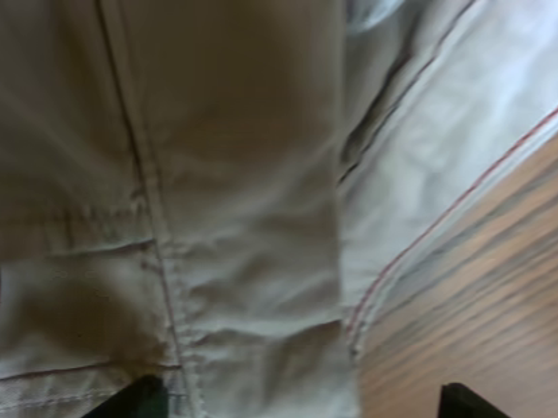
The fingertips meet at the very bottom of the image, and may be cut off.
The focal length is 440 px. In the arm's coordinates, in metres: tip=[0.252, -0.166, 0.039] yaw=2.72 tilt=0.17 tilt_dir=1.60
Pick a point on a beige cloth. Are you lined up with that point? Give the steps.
Beige cloth: at (124, 235)
Going straight down, the gripper lands at: (298, 373)
Error right in the image: about -0.034 m
Error up in the image: about 0.034 m
Image right, in the arm's axes = (cos(yaw), sin(yaw)) = (cos(2.72), sin(2.72)) = (-0.912, 0.409)
Image up, in the arm's axes = (-sin(yaw), cos(yaw)) = (-0.409, -0.912)
Move = error right * image right + error up * image up = -0.034 * (-0.912, 0.409) + 0.034 * (-0.409, -0.912) = (0.017, -0.045) m
Goal = tip + move = (0.252, -0.166) + (0.017, -0.045) = (0.269, -0.211) m
Length of the move = sqrt(0.017^2 + (-0.045)^2) = 0.048 m
Lined up (within 0.02 m)? 0.048 >= 0.02, so no
